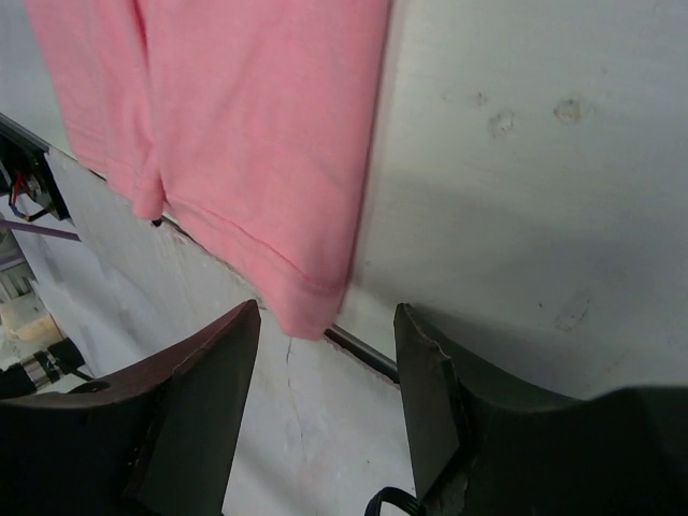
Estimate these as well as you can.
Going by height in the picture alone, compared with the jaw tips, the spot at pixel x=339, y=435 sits lower.
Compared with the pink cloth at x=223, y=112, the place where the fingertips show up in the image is lower.
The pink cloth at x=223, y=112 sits 8.3 centimetres from the gripper's fingertips.
